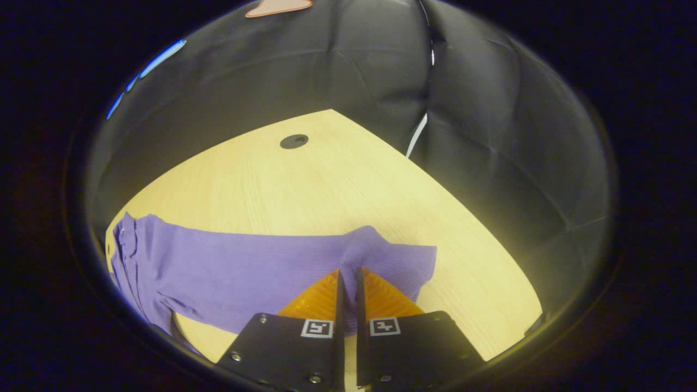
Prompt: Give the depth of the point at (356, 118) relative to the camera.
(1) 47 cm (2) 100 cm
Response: (1) 47 cm

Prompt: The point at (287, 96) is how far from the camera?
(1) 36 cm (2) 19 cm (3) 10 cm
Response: (1) 36 cm

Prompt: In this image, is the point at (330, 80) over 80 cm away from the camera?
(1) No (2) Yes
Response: (1) No

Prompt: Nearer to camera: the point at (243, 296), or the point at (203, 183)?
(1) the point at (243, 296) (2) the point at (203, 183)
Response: (1) the point at (243, 296)

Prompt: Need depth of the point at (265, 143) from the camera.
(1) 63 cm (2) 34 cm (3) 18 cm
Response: (2) 34 cm

